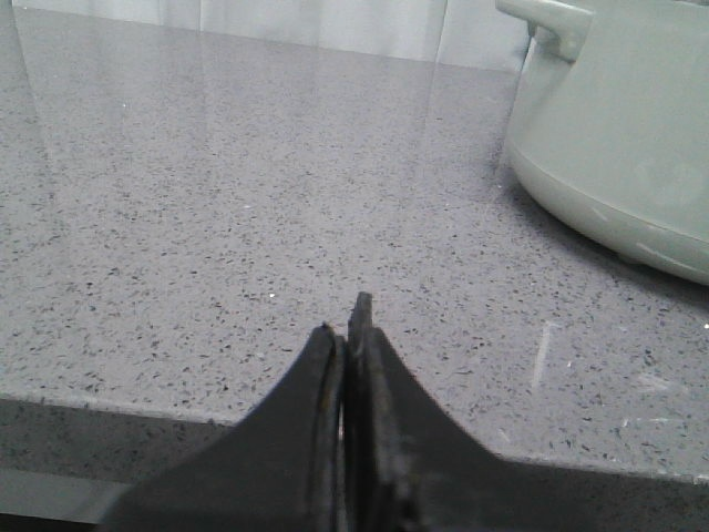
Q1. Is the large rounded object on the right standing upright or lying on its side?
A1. It is standing upright on the counter.

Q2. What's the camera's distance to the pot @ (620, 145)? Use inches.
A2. about 10.5 inches

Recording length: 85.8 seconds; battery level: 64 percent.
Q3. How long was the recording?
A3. 85.8 seconds

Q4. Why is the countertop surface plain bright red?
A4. It isn't; it's speckled grey.

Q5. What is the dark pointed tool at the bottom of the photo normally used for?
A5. Gripping and picking up objects

